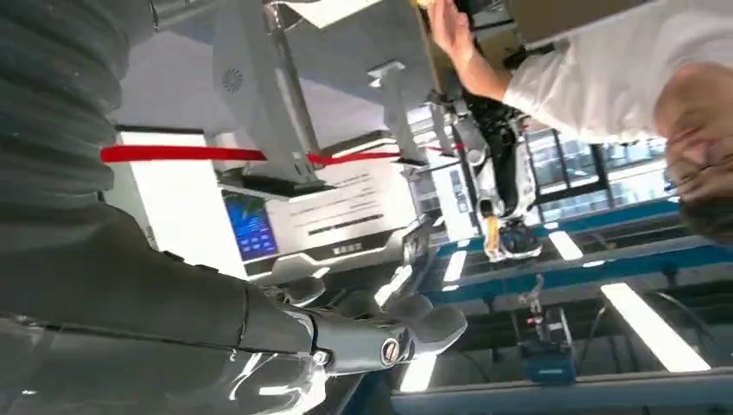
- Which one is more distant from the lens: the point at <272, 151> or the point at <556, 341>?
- Farther: the point at <556, 341>
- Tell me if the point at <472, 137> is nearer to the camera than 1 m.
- No
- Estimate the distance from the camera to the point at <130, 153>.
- Roughly 1.00 m.
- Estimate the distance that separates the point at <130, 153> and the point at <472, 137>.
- ~1.52 m
